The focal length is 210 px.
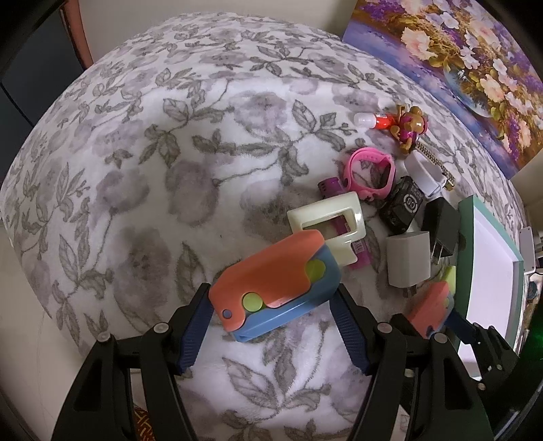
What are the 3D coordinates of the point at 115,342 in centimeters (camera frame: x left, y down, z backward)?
(6.5, 4.6, -6.1)

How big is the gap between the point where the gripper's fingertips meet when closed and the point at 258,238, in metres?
0.04

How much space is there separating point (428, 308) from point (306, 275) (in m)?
0.13

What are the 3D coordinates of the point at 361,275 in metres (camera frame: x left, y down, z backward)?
(-0.076, 0.036, -0.161)

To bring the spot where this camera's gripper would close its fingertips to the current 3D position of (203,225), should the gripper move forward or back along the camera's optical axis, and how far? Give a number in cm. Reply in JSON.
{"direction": "forward", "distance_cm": 2.7}

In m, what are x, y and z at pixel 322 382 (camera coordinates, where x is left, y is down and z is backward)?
(-0.042, 0.121, -0.133)

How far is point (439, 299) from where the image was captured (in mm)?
136

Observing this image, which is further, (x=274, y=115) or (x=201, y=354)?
(x=274, y=115)

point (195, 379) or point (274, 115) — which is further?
point (274, 115)

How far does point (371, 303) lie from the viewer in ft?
0.51

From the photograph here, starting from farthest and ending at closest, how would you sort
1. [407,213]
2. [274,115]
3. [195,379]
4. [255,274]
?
[274,115], [407,213], [195,379], [255,274]

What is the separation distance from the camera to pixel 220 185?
0.549 feet

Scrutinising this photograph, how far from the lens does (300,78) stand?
20.0 centimetres

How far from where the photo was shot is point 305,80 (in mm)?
200

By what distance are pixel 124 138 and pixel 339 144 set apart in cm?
23.5

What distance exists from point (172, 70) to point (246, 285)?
312 millimetres

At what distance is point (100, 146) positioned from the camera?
6.53 inches

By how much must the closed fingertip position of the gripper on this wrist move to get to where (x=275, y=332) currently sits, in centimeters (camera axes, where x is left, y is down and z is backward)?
(-0.4, 3.9, -1.2)

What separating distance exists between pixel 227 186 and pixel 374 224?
0.442ft

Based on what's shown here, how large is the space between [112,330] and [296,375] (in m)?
0.16

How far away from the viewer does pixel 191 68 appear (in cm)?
21.1

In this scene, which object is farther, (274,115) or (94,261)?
(274,115)

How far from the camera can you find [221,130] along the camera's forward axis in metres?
0.18

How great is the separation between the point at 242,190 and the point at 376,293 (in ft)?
0.48

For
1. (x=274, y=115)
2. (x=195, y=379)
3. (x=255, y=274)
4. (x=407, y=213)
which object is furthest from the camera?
(x=274, y=115)

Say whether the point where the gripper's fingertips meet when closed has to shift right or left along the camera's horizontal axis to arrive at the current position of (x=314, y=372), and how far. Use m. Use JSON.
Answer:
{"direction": "right", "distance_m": 0.035}

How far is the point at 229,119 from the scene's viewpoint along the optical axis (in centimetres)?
18.7
